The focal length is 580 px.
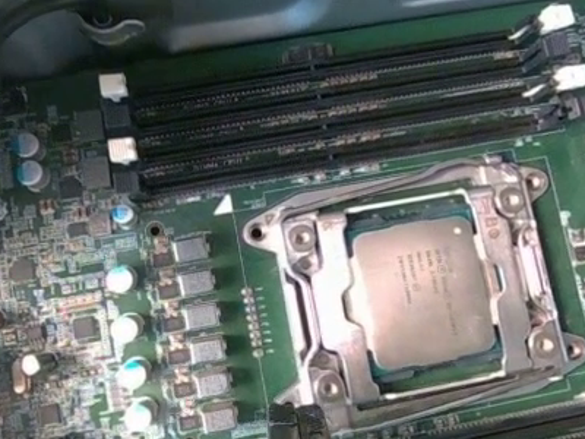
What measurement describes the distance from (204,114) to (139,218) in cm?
3.9

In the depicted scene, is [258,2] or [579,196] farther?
[579,196]

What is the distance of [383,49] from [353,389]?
111 mm

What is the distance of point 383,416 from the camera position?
7.17 inches

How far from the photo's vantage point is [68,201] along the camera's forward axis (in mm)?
182

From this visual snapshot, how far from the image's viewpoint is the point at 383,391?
0.596 ft

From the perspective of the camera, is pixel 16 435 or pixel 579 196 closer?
pixel 16 435

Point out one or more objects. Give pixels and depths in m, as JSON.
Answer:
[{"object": "silvery cpu cover", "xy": [521, 259], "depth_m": 0.188}, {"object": "square silvery cpu", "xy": [423, 290], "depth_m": 0.181}]

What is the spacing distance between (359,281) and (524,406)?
0.067 m

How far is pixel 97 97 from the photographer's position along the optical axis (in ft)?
0.613

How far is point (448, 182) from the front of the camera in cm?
19.2

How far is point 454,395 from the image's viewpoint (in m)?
0.184

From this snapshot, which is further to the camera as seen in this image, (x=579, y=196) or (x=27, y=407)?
(x=579, y=196)

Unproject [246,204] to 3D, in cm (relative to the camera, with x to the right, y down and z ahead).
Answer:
(-1.5, -0.5, 18.7)

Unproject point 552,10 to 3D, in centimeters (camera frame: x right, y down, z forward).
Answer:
(8.2, -6.6, 18.5)

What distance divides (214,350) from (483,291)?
0.085 meters

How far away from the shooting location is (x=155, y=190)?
18.2 cm

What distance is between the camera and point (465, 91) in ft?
0.645
